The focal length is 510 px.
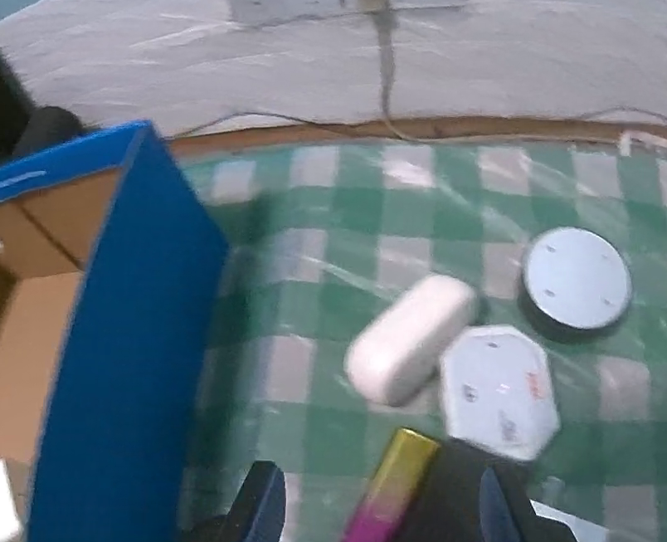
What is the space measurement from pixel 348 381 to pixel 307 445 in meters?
0.038

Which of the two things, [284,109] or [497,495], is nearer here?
[497,495]

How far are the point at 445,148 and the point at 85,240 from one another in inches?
9.62

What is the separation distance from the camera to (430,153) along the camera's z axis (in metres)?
0.315

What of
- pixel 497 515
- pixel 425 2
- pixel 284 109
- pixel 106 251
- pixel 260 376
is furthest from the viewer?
pixel 284 109

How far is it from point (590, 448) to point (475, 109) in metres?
0.668

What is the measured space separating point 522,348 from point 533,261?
0.046 m

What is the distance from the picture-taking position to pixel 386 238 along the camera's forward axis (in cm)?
29.1

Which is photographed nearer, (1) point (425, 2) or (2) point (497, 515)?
(2) point (497, 515)

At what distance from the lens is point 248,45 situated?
0.724 meters

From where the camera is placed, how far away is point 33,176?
0.873ft

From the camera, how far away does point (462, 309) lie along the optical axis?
235mm

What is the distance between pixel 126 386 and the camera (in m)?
0.206

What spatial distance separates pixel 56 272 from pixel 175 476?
199 millimetres

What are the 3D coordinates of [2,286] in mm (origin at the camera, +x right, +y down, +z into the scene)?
(-265, 0, 344)

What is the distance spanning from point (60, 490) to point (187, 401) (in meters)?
0.103

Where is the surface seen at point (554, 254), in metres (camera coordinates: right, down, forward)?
(0.114, -0.011, 0.247)

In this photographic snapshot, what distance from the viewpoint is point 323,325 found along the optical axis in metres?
0.269

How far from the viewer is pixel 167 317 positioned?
24.1 cm

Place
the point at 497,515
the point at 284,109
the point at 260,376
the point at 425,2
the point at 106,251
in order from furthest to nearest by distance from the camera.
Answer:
the point at 284,109
the point at 425,2
the point at 260,376
the point at 106,251
the point at 497,515

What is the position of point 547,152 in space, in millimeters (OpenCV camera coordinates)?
(136, -82, 305)

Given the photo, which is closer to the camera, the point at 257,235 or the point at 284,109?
the point at 257,235

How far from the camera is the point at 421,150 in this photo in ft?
1.040
